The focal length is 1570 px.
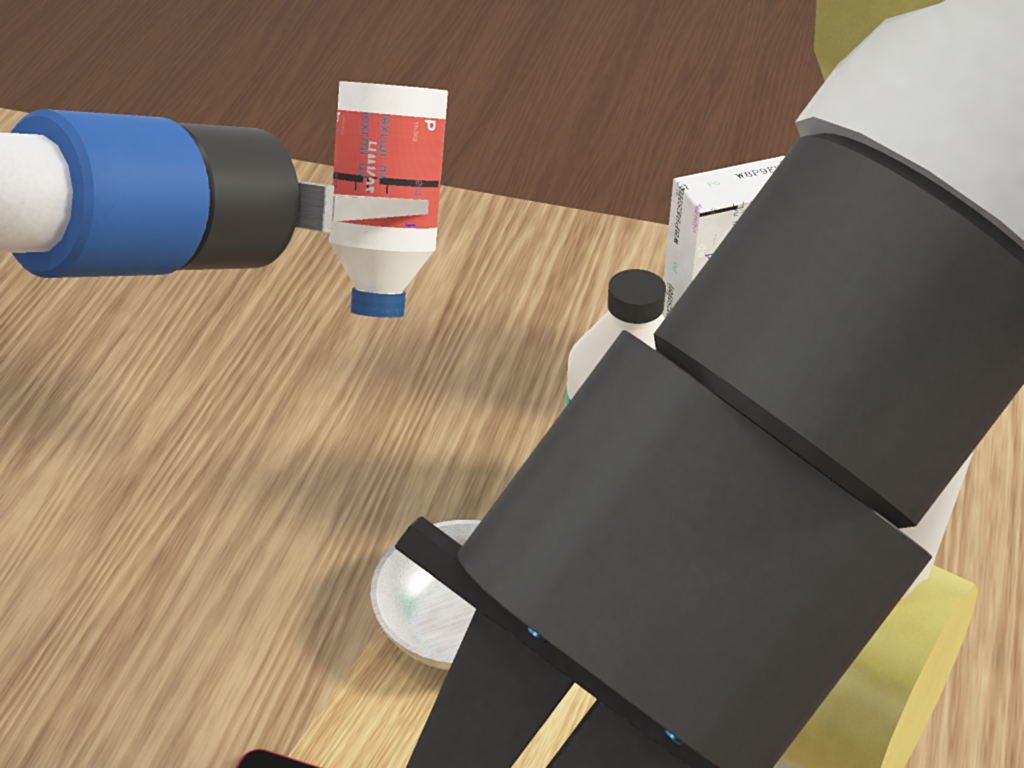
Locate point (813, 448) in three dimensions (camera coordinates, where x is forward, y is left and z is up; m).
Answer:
(0.297, -0.057, -0.012)

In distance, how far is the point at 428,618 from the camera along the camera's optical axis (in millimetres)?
871

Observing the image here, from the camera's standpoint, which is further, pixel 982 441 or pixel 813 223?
pixel 982 441

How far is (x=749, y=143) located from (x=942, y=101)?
2.676m

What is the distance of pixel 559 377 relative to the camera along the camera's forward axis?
40.55 inches

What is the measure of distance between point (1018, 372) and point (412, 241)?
561 millimetres

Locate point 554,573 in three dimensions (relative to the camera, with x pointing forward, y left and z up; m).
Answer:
(0.308, -0.008, -0.037)

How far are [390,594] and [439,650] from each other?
0.042 m

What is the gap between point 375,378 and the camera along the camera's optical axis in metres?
1.027

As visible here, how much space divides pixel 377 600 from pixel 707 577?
557mm

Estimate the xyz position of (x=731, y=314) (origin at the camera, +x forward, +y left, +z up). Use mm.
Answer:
(307, -43, 14)

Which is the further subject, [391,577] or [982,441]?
[982,441]

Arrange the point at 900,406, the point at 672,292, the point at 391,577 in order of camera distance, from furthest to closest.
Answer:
the point at 672,292, the point at 391,577, the point at 900,406

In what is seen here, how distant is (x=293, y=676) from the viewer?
2.772ft

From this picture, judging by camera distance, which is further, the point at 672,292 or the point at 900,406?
the point at 672,292

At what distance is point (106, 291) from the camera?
1.091m

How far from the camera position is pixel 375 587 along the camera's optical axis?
85.2 cm

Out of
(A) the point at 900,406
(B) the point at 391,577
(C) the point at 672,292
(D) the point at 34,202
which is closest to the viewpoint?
(A) the point at 900,406

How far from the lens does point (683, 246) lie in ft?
2.980

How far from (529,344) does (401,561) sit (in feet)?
0.752

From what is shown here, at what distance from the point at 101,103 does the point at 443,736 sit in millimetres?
2837

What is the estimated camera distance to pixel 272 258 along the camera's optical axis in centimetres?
77.8

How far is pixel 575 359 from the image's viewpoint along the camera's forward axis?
846 millimetres
